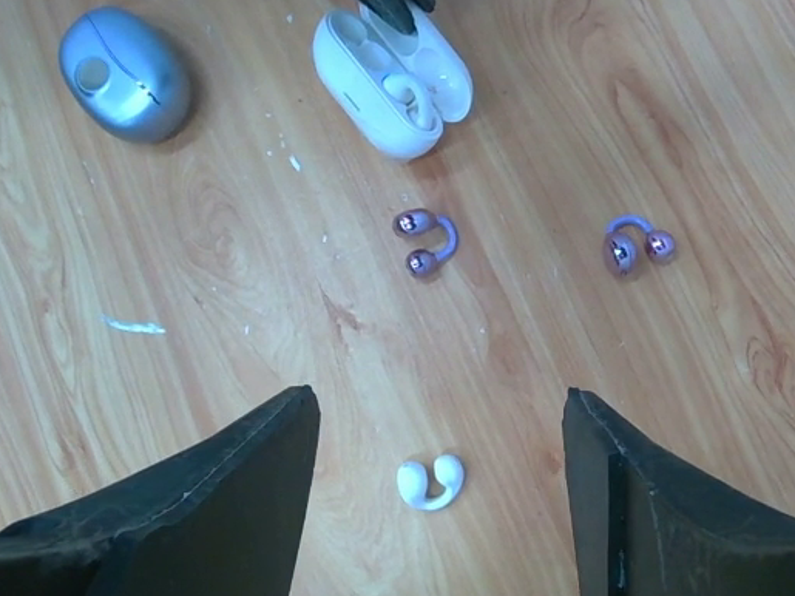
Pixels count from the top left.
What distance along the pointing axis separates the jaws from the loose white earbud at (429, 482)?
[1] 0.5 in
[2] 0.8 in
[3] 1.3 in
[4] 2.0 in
4
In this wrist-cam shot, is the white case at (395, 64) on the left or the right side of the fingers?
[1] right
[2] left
2
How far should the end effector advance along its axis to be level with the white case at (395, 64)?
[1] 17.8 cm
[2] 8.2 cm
1
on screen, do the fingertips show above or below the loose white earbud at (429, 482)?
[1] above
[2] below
1
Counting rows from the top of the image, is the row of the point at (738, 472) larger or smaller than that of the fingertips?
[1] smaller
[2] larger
2
